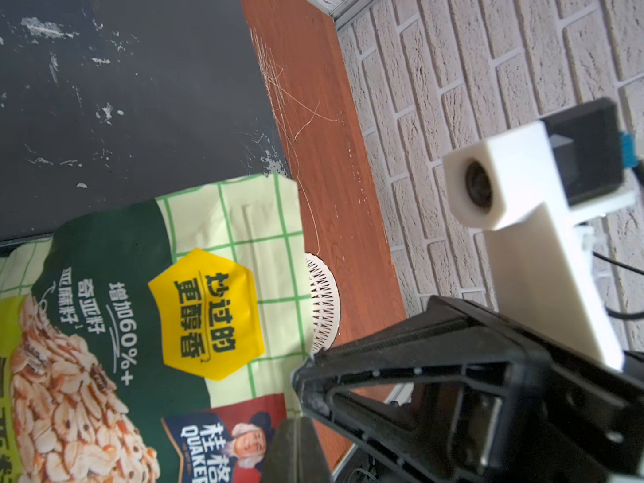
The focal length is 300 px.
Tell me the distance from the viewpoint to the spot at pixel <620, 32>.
477 millimeters
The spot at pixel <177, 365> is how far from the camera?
113 millimeters
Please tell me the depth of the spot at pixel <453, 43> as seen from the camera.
598 millimeters
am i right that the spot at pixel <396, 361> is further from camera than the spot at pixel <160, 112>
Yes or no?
No
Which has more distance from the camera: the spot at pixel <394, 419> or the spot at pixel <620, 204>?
The spot at pixel <394, 419>
